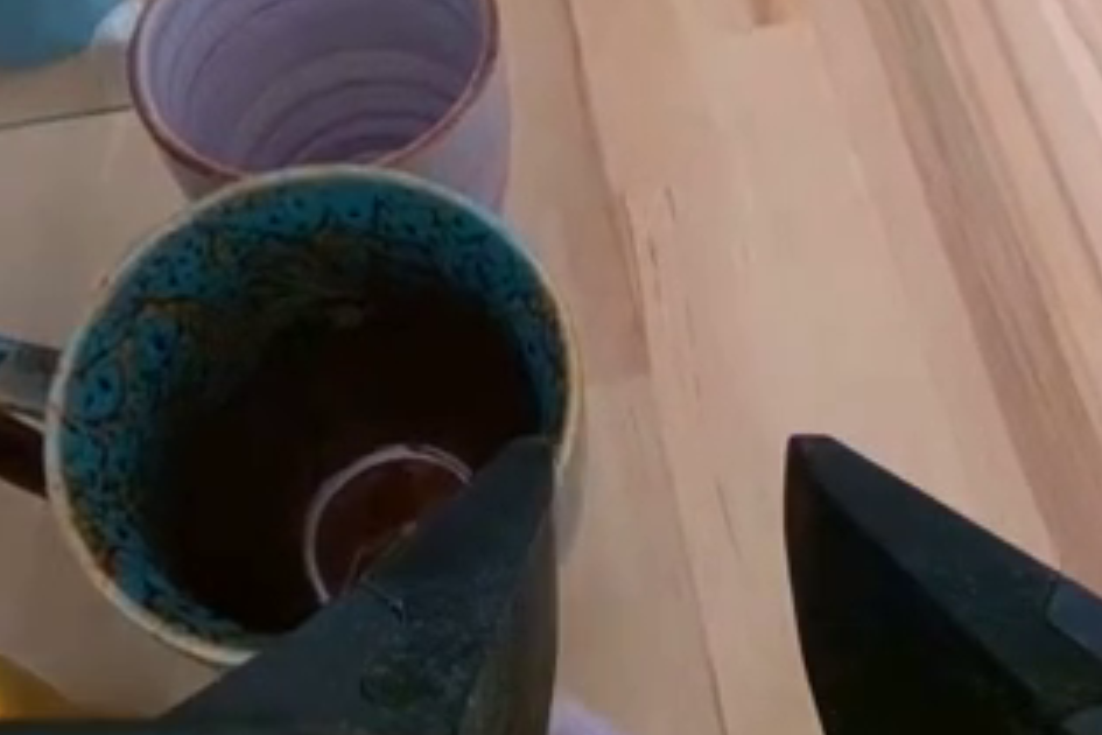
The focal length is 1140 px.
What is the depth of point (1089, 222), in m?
0.404
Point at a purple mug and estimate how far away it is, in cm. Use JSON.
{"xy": [316, 36], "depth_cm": 30.0}
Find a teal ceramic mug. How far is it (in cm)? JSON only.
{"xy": [316, 351], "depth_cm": 27.0}
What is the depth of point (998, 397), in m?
0.373
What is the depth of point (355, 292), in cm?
25.8
